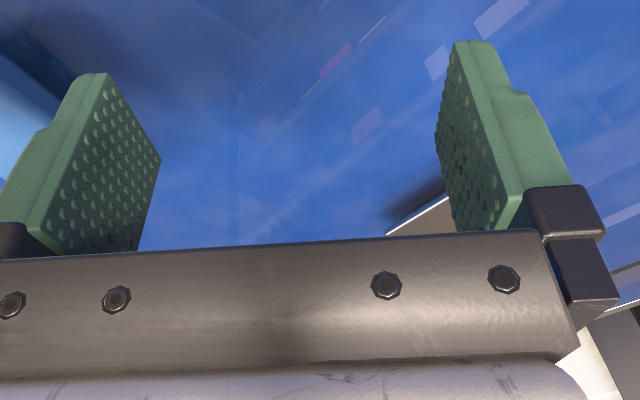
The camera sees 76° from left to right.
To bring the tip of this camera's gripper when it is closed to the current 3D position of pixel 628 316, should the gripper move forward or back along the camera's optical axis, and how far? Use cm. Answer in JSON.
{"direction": "forward", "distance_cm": 80.5}

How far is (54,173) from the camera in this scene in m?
0.094

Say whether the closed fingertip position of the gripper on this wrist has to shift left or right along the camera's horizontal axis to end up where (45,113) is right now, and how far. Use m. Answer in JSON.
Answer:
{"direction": "left", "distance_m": 0.143}

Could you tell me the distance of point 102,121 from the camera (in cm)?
11.1

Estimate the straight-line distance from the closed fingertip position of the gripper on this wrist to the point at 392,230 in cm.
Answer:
29.9

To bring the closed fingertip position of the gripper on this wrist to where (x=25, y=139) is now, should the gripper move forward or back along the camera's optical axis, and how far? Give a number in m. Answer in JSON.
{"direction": "forward", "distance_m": 0.107}

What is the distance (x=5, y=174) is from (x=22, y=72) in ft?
0.230

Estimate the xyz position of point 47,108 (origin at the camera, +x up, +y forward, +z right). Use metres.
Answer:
(0.051, 0.231, -0.153)

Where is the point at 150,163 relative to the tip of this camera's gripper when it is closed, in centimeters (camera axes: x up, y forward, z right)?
(-1.6, 0.8, -4.6)

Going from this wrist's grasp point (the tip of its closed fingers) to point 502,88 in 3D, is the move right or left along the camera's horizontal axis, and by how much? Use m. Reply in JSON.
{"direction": "right", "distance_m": 0.053}

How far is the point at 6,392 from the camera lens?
6.0 cm

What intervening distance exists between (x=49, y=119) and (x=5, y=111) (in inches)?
0.78

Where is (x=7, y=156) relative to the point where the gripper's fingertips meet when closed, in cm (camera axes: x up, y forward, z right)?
(-0.3, 11.5, -17.4)

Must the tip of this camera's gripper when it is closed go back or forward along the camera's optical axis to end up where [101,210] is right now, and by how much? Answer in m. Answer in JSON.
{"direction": "back", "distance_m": 0.021}

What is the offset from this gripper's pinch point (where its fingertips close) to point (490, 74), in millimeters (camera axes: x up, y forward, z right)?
(2, -29, 51)

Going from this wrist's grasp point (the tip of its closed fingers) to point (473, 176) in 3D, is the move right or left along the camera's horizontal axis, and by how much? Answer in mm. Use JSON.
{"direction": "right", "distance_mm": 47}

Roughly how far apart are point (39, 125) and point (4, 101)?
2.0 centimetres

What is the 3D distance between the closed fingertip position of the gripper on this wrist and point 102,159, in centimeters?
5.4

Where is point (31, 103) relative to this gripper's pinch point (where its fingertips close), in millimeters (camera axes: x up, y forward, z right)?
(24, 95, -146)

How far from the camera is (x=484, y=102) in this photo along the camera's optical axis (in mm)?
95
